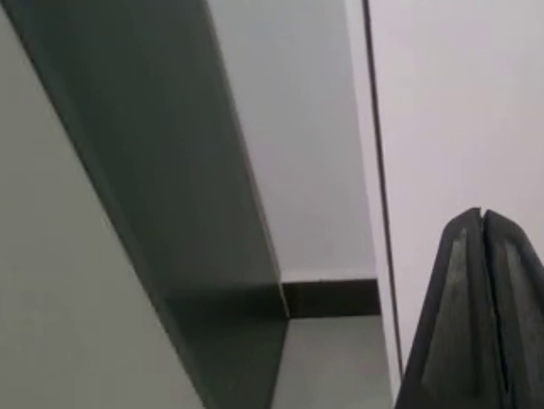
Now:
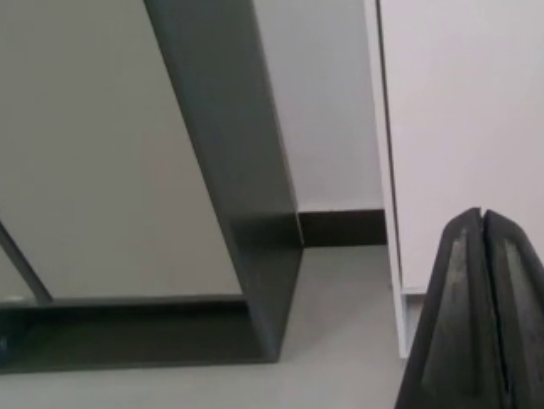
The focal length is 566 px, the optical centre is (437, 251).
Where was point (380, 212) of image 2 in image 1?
[374, 280]
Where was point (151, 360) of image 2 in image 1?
out of view
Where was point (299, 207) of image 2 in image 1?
[282, 275]
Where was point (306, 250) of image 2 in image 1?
[292, 323]
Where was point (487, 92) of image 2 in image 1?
[518, 192]
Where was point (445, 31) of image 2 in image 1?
[464, 121]
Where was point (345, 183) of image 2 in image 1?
[336, 250]
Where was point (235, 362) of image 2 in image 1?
out of view
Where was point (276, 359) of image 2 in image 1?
out of view
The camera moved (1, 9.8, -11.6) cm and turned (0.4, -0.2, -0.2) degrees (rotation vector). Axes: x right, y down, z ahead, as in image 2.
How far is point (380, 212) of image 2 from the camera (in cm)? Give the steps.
In image 1: (374, 280)
Lens distortion: small
With the camera's turn undone = (374, 280) rotated by (-0.4, 0.2, 0.2) degrees = (376, 284)
Disparity in y = 284 - 212 = 72 px
Pixels from centre = 284 - 251 = 33 px
Depth = (focal length * move down - pixels from centre * move ahead) / disparity = (566 * 9.8 - 33 * (-11.6)) / 72 = (5546.8 - (-382.8)) / 72 = 5929.6 / 72 = 82.4 cm
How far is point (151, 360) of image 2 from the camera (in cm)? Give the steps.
In image 1: out of view, so can't triangulate
Depth ≈ 67.4 cm
